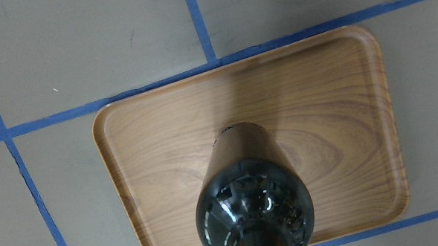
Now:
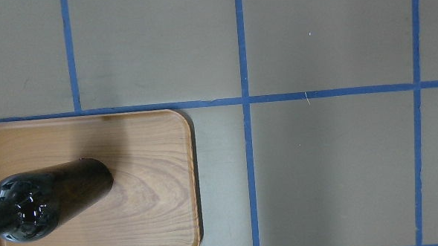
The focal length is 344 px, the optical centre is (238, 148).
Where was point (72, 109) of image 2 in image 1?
[204, 61]
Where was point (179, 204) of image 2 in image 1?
[371, 155]
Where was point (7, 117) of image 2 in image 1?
[119, 94]
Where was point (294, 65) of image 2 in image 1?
out of view
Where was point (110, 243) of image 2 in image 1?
hidden
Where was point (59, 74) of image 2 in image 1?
[176, 15]
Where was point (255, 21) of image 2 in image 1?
out of view
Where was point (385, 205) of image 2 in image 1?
out of view
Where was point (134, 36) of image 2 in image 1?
out of view
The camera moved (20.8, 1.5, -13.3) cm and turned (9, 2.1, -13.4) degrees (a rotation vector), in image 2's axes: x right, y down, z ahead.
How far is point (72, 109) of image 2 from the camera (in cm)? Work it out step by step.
Same point in image 1: (204, 61)
Lens distortion: small
With the camera's turn undone = (204, 61) rotated by (-9, -2.1, 13.4) degrees = (207, 109)
Parallax in x = 207 − 72 = 135 px
Pixels from centre = 207 − 238 = -31 px
Depth = (focal length × move right − pixels from centre × move ahead) / parallax = (344 × 20.8 − (-31) × (-13.3)) / 135 = (7155.2 − 412.3) / 135 = 6742.9 / 135 = 49.9 cm
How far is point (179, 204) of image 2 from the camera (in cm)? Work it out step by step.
Same point in image 1: (371, 155)
Lens distortion: small
With the camera's turn undone = (371, 155) rotated by (-9, -2.1, 13.4) degrees = (348, 238)
Parallax in x = 348 − 179 = 169 px
Pixels from centre = 348 − 238 = 110 px
Depth = (focal length × move right − pixels from centre × move ahead) / parallax = (344 × 20.8 − 110 × (-13.3)) / 169 = (7155.2 − (-1463)) / 169 = 8618.2 / 169 = 51.0 cm
